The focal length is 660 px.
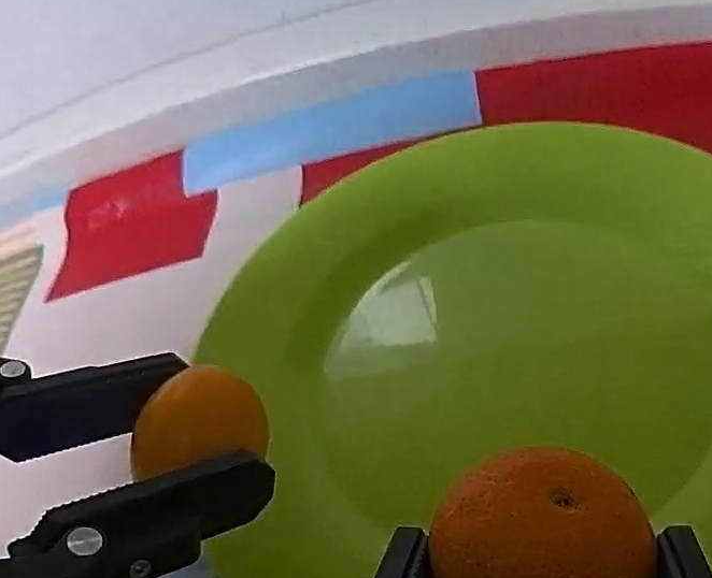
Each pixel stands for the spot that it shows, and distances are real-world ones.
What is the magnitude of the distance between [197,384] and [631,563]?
0.348 feet

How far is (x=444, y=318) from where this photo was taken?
0.226m

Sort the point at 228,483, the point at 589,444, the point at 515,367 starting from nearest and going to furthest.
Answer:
1. the point at 228,483
2. the point at 589,444
3. the point at 515,367

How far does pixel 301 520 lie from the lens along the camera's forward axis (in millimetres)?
185

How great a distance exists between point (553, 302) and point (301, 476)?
0.101 meters

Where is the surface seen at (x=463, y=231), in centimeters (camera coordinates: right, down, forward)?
(4.0, -2.2, 25.2)

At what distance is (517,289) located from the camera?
0.738 feet

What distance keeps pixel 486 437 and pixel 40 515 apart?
183 mm

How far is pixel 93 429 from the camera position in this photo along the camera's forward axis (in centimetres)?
15.7

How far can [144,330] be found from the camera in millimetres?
287

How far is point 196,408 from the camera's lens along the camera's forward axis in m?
0.154

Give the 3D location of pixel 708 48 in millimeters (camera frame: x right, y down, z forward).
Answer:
(161, -123, 274)

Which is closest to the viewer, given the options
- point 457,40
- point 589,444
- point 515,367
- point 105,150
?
point 589,444

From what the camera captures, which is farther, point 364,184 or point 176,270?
point 176,270

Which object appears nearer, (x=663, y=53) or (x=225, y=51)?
(x=663, y=53)

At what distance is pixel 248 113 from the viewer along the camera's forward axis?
339 mm

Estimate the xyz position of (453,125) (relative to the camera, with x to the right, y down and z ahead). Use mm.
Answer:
(42, -77, 301)

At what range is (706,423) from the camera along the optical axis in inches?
6.50

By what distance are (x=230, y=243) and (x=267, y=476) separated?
0.581 feet

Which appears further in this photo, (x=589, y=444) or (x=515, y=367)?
(x=515, y=367)

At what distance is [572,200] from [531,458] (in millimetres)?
153

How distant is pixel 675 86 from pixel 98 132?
30.6 cm

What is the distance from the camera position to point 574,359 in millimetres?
198
